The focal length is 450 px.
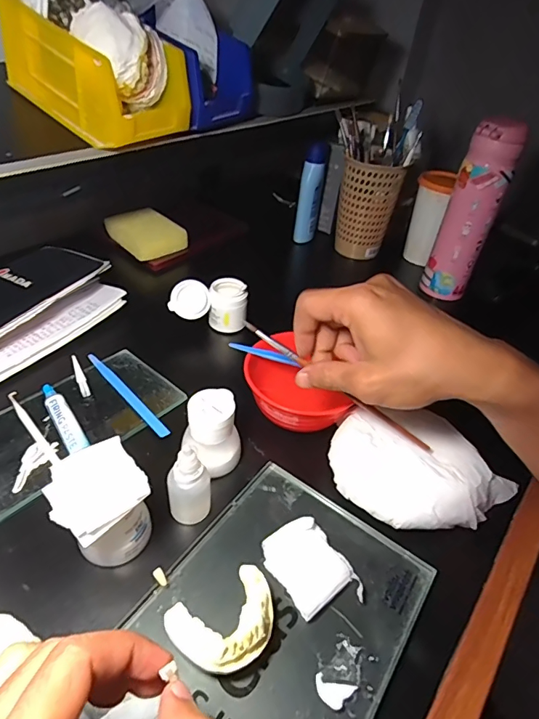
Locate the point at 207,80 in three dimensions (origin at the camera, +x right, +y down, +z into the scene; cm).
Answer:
(-7.5, -33.6, 53.8)

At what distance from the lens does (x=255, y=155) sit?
31.47 inches

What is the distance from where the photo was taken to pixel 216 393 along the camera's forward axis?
0.36 meters

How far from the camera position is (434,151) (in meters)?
1.06

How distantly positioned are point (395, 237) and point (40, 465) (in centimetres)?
61.9

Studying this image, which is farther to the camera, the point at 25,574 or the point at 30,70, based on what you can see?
the point at 30,70

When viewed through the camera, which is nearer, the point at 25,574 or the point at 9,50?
the point at 25,574

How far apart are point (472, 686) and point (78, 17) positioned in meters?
0.59

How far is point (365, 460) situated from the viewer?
14.36 inches

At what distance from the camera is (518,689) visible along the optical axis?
95.4 cm

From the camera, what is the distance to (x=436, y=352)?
0.27m

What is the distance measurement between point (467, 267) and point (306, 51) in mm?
394

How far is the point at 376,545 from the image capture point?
1.111 ft

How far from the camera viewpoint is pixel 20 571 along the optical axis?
30.6cm

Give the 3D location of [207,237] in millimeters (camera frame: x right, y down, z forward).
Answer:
(-105, -206, 754)

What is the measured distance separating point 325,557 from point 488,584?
126 millimetres

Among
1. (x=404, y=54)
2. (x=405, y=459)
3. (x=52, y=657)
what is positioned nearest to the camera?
(x=52, y=657)

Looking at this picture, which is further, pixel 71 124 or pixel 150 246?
pixel 150 246

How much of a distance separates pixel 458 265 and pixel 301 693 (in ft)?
1.69

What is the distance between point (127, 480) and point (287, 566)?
12.4cm

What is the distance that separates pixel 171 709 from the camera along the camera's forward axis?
0.568 feet

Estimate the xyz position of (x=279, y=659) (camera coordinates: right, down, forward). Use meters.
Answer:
(0.006, 0.183, 0.273)

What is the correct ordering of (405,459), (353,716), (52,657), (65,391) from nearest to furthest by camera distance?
(52,657) < (353,716) < (405,459) < (65,391)
